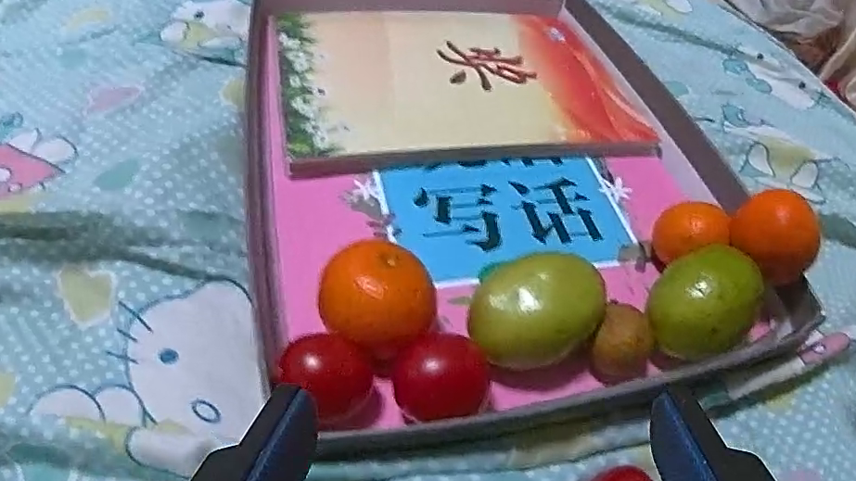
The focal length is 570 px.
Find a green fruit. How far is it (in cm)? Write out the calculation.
Pixel: (539, 307)
Endpoints: (519, 258), (555, 362)
Size in pixels = √((555 − 519)² + (362 − 258)²) = 110 px
Real size ≈ 3.8 cm
Depth = focal length × real size ÷ size in pixels = 570 × 3.8 ÷ 110 = 19.7 cm
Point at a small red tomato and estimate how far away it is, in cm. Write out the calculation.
Pixel: (441, 373)
Endpoints: (392, 383), (489, 369)
Size in pixels = √((489 − 392)² + (383 − 369)²) = 98 px
Real size ≈ 3.0 cm
Depth = focal length × real size ÷ size in pixels = 570 × 3.0 ÷ 98 = 17.4 cm
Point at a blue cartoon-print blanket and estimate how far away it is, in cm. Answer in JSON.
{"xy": [8, 315], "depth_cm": 16.3}
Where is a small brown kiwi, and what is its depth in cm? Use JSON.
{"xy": [621, 345], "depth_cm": 19.9}
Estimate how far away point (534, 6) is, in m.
0.39
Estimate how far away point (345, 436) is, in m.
0.15
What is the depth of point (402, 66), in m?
0.30
